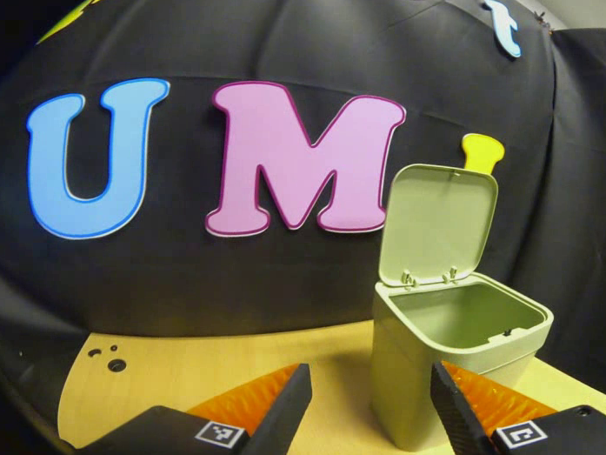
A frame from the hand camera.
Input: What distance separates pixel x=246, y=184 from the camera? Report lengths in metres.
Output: 0.500 m
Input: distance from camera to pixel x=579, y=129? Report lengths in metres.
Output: 0.531 m
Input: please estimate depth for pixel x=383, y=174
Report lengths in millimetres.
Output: 543 mm
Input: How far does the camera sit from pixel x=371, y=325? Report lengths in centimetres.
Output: 69.6 cm
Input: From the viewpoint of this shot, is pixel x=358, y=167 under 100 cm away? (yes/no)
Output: yes
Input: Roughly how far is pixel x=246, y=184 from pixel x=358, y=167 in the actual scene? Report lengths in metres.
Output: 0.218 m
